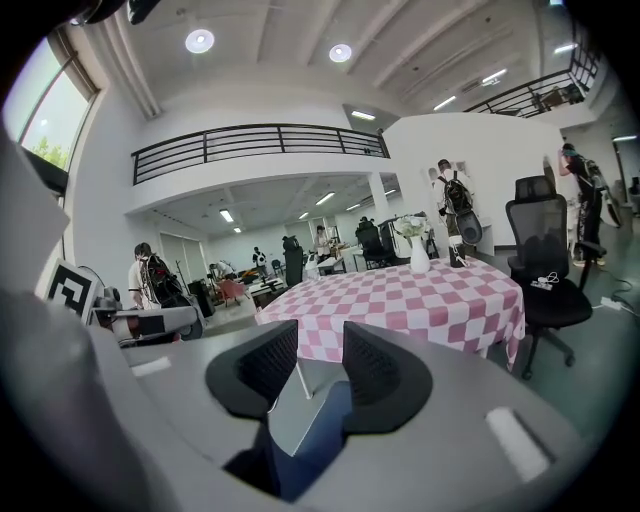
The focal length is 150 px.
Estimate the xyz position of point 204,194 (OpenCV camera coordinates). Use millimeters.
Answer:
(-2495, -1222, 2732)

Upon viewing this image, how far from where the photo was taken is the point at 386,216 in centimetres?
345.9

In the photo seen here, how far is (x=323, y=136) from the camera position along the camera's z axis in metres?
3.131

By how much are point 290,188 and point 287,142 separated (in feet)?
3.748

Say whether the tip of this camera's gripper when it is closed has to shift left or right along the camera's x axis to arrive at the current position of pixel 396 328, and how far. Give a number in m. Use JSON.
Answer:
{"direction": "right", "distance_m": 0.275}

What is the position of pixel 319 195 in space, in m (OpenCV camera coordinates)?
(0.029, -1.761, 4.679)

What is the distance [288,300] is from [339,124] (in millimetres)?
4499

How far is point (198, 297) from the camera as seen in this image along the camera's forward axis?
11.254ft

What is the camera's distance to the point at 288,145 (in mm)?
2817

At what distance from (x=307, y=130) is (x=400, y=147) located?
2.346 metres

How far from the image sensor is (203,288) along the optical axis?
3566 millimetres

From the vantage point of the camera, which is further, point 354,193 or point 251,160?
point 354,193

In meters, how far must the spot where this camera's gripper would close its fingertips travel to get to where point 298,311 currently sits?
0.631

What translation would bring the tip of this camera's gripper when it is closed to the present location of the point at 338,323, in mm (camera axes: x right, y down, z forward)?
(84, 230, 440)

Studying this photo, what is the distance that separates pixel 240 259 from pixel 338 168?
15.025 ft

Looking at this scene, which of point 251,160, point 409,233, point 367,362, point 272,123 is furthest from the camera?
point 272,123

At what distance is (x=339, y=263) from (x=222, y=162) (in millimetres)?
3042

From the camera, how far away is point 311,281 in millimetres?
1145

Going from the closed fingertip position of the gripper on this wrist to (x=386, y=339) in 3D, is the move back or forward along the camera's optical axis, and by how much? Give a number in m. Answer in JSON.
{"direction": "back", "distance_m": 0.032}

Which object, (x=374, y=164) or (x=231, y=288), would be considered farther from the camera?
(x=231, y=288)

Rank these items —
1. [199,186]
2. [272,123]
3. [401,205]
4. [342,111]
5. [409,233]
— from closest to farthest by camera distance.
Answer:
[409,233], [199,186], [272,123], [342,111], [401,205]

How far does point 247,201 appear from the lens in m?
3.699

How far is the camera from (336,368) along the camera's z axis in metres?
1.056

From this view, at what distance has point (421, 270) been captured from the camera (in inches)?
27.81

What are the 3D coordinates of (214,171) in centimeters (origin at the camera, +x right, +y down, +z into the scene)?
(-178.1, -135.0, 211.1)

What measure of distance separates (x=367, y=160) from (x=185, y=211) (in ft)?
15.832

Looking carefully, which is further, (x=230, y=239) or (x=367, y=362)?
(x=230, y=239)
